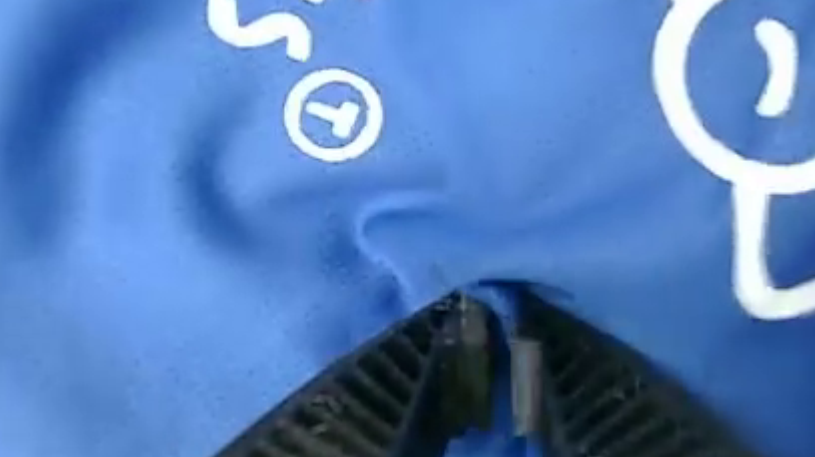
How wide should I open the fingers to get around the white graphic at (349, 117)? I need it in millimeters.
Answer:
16 millimeters
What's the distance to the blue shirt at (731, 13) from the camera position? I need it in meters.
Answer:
0.133 meters
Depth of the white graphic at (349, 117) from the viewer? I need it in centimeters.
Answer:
14.3 centimeters
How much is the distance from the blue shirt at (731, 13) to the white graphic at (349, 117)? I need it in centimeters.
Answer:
6.0 centimeters
